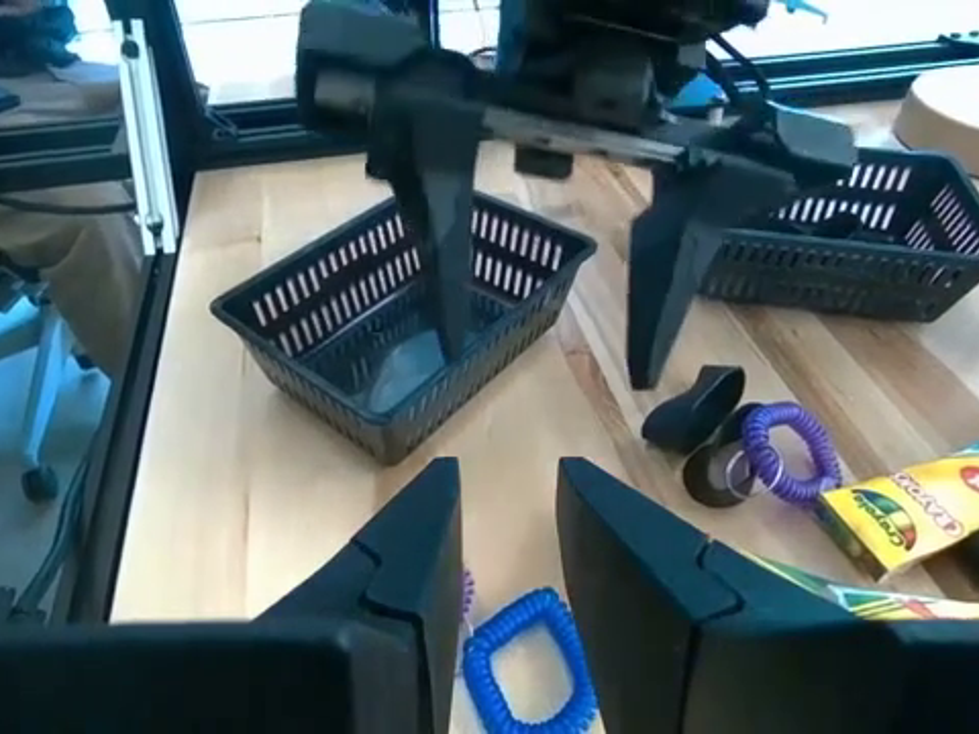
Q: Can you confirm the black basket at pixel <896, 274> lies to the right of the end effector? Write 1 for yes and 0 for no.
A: 1
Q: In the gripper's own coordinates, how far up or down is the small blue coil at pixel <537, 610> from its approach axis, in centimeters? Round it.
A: 11 down
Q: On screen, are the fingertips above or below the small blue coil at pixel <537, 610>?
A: above
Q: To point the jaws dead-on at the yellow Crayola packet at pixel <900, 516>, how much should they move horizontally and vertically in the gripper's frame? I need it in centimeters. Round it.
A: 16 right, then 9 down
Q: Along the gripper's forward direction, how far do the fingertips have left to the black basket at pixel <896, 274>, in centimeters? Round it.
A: 23
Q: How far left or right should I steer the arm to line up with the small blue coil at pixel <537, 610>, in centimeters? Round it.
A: 2 right
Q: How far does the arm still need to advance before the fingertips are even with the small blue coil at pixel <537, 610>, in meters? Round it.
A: 0.10
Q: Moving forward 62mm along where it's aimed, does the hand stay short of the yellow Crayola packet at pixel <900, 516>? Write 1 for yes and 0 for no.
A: 1
